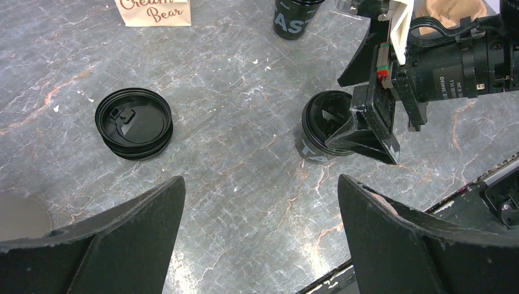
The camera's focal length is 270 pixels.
**Question:** how far forward must the claw go to be level with the black lid at (x=134, y=120)
a: 11.4 inches
b: 18.7 inches
c: 6.9 inches
**Answer:** c

**Question:** Where is the black lid at (x=134, y=120) left-right relative to the gripper fingers, and how far?
a: right by 6.8 inches
b: left by 6.8 inches
**Answer:** b

**Question:** State the lateral offset of the black coffee cup at (x=289, y=18) with respect to the gripper tips.
a: right by 1.8 inches
b: left by 1.8 inches
**Answer:** a

**Question:** Give the along-axis distance from the fingertip plane to the black coffee cup at (x=289, y=18).
a: 14.3 inches
b: 21.0 inches
**Answer:** a

